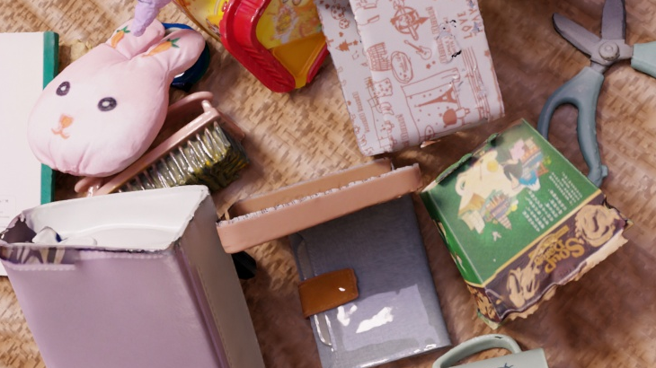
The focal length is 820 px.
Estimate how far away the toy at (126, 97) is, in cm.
66.1
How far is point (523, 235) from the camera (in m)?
0.52
